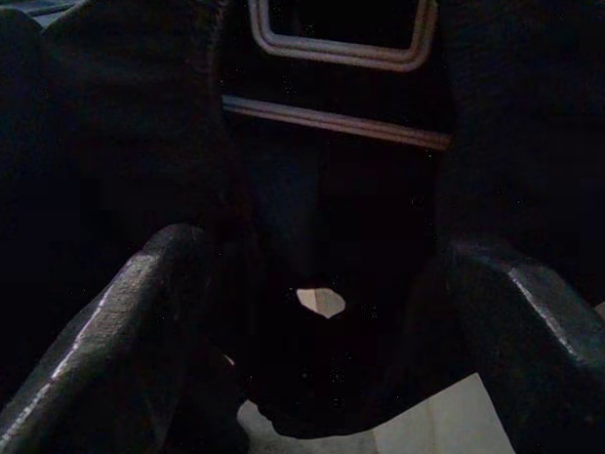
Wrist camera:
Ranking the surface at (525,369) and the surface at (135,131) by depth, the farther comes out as the surface at (135,131).
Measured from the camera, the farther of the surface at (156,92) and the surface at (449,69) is the surface at (156,92).
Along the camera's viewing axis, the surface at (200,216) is 18 cm out.
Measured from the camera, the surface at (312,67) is 17 cm away.
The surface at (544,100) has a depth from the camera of 12 cm.
